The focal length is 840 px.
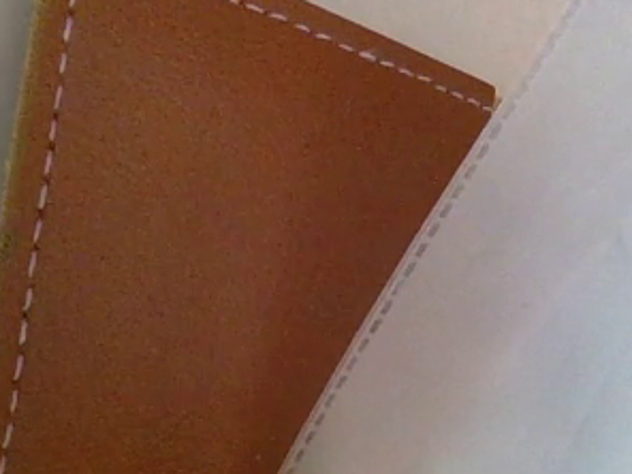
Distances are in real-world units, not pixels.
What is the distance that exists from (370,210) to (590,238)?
3.2cm

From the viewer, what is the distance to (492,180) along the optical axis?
0.099 meters

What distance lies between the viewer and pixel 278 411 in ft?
0.291

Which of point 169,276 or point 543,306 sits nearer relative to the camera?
point 169,276

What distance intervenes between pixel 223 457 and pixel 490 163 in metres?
0.046

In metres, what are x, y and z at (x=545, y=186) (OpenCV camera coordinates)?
(0.028, -0.006, 0.103)

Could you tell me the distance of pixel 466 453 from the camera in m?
0.099

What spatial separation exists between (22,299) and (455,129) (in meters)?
0.052

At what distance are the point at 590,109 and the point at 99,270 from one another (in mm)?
65

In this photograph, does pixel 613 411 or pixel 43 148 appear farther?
pixel 613 411

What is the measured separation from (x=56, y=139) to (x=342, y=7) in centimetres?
4.2

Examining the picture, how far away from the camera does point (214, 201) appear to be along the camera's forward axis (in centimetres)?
8.3

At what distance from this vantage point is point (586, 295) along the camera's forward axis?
108 mm

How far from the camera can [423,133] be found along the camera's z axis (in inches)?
3.77

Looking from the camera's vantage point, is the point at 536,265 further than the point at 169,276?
Yes

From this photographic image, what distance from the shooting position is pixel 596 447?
111 mm

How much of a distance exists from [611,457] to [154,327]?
6.8 cm

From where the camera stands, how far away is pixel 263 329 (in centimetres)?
8.7

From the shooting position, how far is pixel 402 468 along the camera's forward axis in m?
0.095

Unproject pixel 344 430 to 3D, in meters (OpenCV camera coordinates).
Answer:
(0.003, 0.022, 0.092)

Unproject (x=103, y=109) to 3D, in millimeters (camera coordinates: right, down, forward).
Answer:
(-19, -11, 75)
